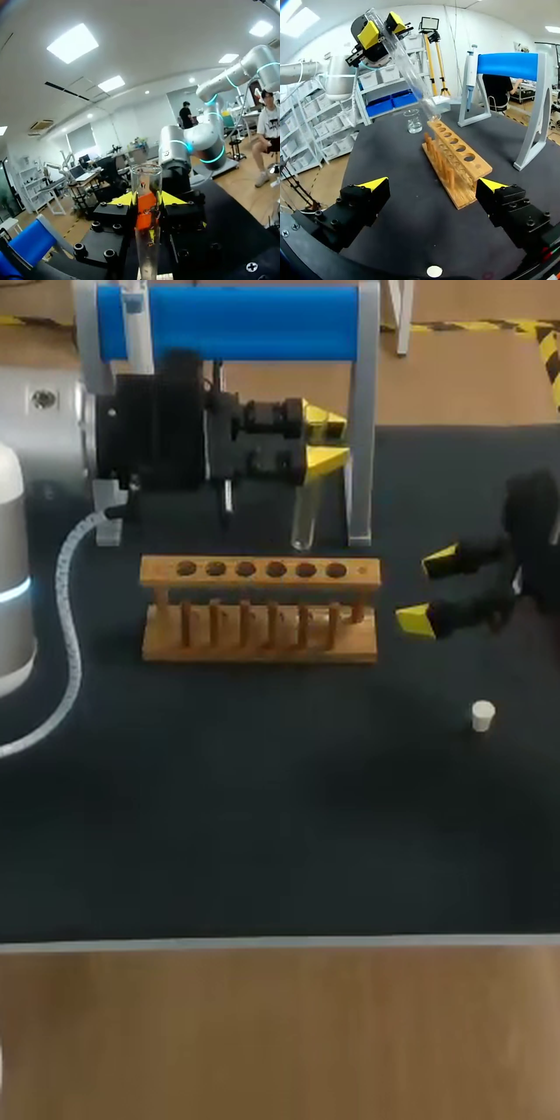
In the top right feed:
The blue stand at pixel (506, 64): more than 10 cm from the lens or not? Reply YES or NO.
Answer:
YES
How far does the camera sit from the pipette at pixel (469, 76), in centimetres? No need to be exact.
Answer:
33 cm
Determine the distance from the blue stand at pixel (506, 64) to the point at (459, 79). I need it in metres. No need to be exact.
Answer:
2.53 m
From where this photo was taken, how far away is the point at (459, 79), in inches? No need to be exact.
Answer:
93 in
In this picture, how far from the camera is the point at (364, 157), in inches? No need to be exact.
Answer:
17 in
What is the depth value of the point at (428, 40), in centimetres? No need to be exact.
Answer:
165 cm
